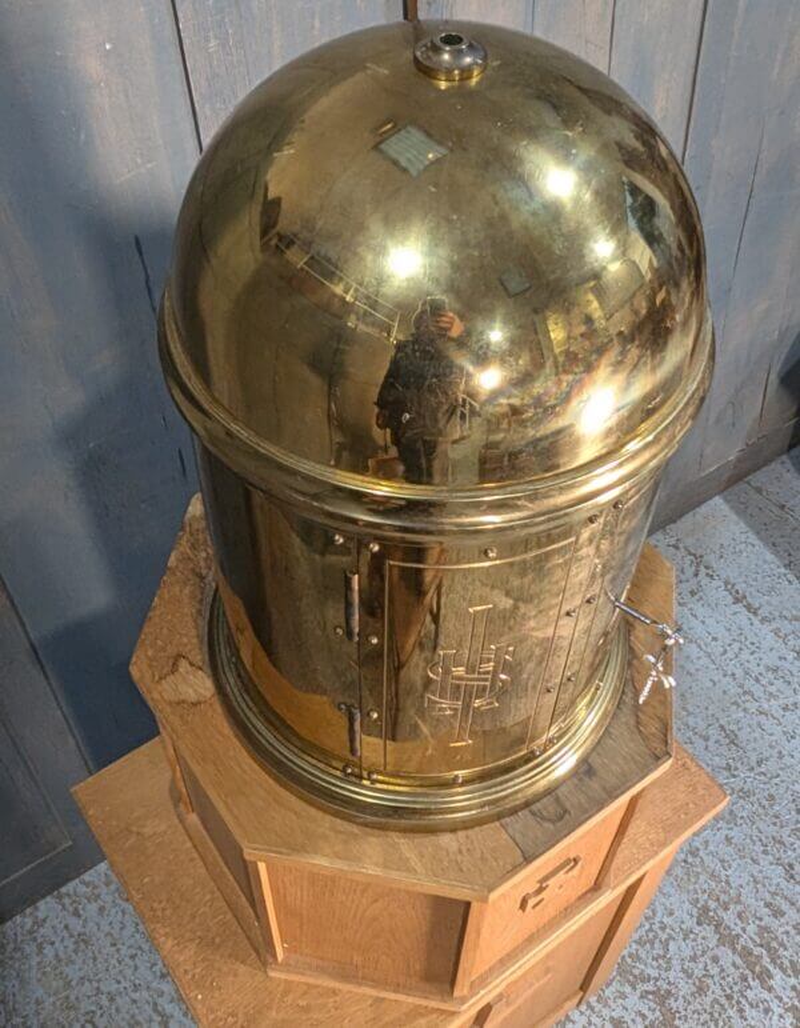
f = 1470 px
The wooden panel at (366, 930) has a depth from the camera of 132.6 cm.
Seen from the camera, the brass base rim at (403, 798) lies at a depth of 120.5 cm.
The real-world distance between the spot at pixel (632, 143) and the wooden panel at (366, 930) is approximately 73.1 cm.
In this image, the depth of the spot at pixel (248, 292) is roughly 98.3 cm.
The actual distance between the spot at pixel (515, 114) and the brass base rim at (403, 798) is close to 55.3 cm.
The camera's distance to the spot at pixel (632, 143) comes out to 100.4 cm.
